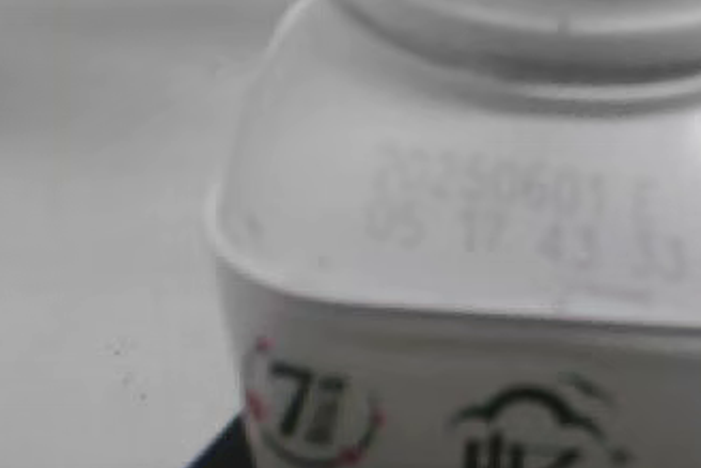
Pointing the fingers straight at the bottle calls for a shift of 0.2 in to the right and 1.2 in up.
